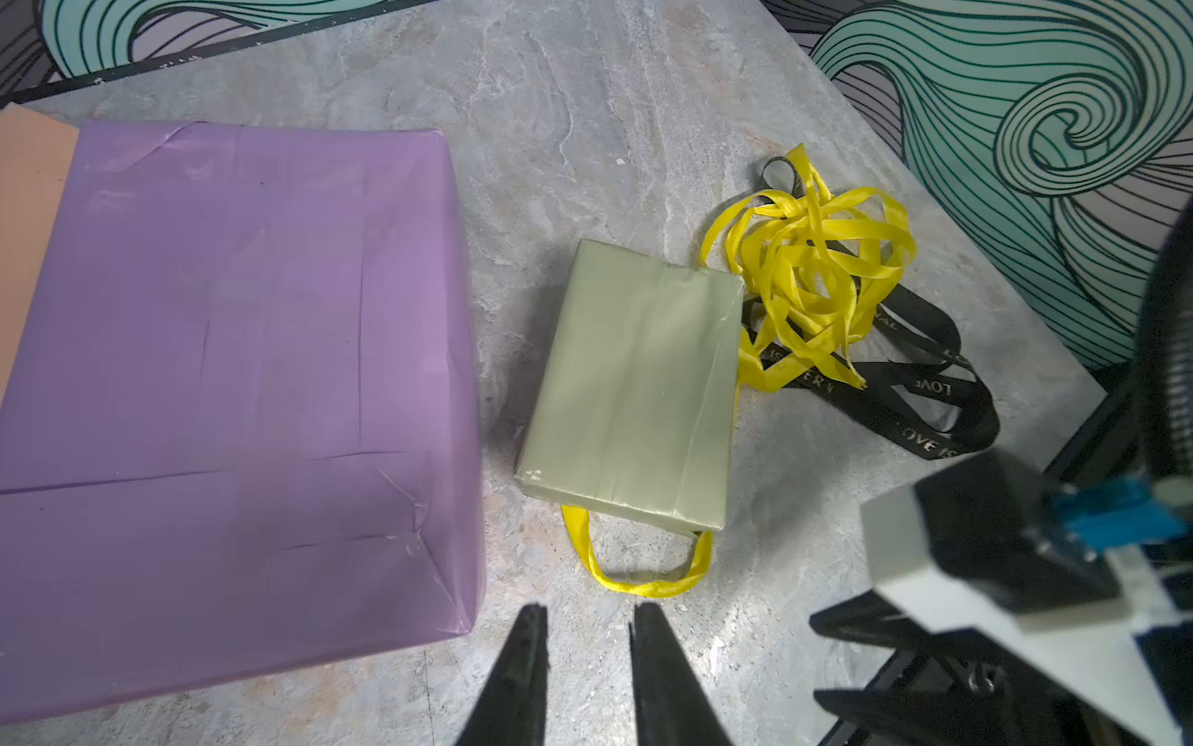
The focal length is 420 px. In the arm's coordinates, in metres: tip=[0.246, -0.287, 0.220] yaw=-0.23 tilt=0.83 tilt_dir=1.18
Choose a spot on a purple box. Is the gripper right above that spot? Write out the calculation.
Purple box: pixel (242, 441)
Spot straight below the gripper: (538, 569)
Gap right in the image: about -0.126 m
Gap up in the image: about 0.052 m
Image right, in the arm's axes = (cos(yaw), sin(yaw)) = (cos(-0.23), sin(-0.23)) = (0.974, -0.228)
Image up, in the arm's axes = (-sin(yaw), cos(yaw)) = (0.228, 0.974)
Move = gap right * image right + gap up * image up = -0.126 * (0.974, -0.228) + 0.052 * (0.228, 0.974) = (-0.111, 0.079) m
New position = tip + move = (0.246, -0.287) + (-0.111, 0.079) = (0.135, -0.208) m
Distance to move = sqrt((-0.111)^2 + 0.079^2) = 0.136 m
Lined up (within 0.02 m)? 0.136 >= 0.02, so no
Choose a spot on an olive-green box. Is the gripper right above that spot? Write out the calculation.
Olive-green box: pixel (631, 426)
Spot straight below the gripper: (538, 569)
Gap right in the image: about 0.055 m
Gap up in the image: about 0.083 m
Image right, in the arm's axes = (cos(yaw), sin(yaw)) = (cos(-0.23), sin(-0.23)) = (0.974, -0.228)
Image up, in the arm's axes = (-sin(yaw), cos(yaw)) = (0.228, 0.974)
Move = gap right * image right + gap up * image up = 0.055 * (0.974, -0.228) + 0.083 * (0.228, 0.974) = (0.072, 0.068) m
New position = tip + move = (0.246, -0.287) + (0.072, 0.068) = (0.318, -0.219) m
Distance to move = sqrt(0.072^2 + 0.068^2) = 0.099 m
Lined up (within 0.02 m)? 0.099 >= 0.02, so no
